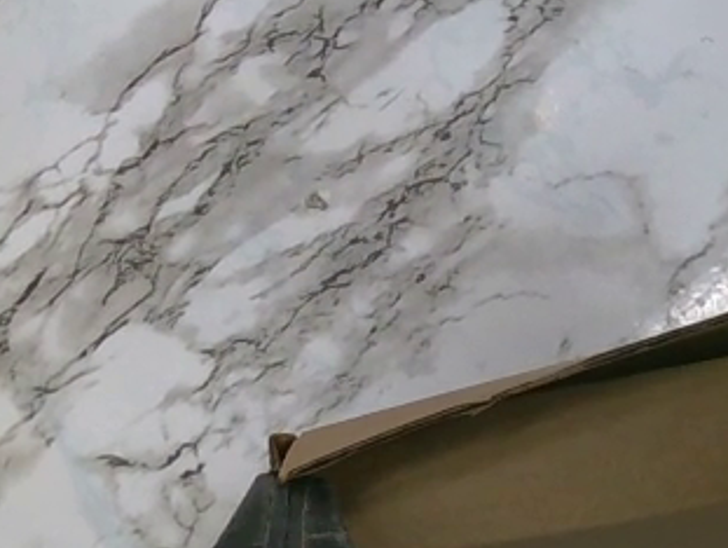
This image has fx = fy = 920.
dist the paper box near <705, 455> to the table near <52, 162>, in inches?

8.2 inches

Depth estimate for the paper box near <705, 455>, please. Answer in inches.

5.6 inches

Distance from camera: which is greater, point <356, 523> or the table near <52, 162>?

the table near <52, 162>

